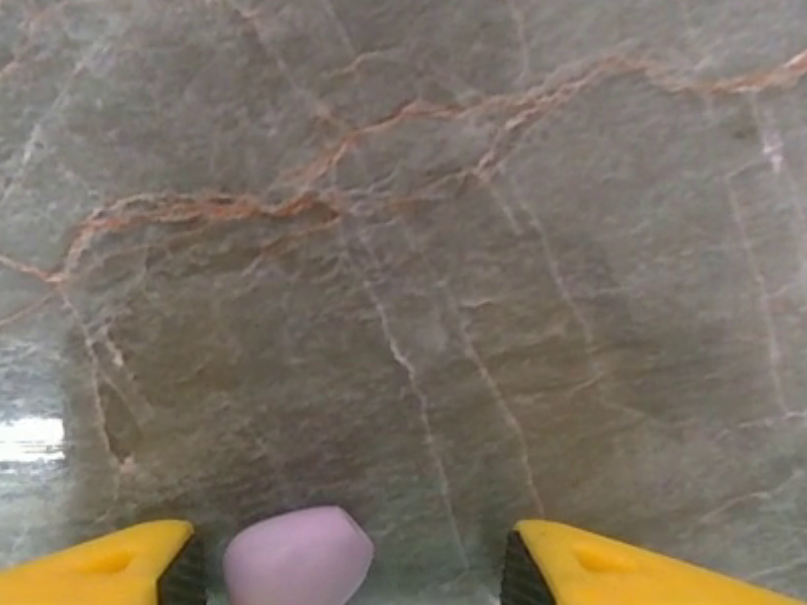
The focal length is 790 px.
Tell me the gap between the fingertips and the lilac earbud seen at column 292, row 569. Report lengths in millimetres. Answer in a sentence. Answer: The distance from the fingertips to the lilac earbud seen at column 292, row 569 is 11 mm.
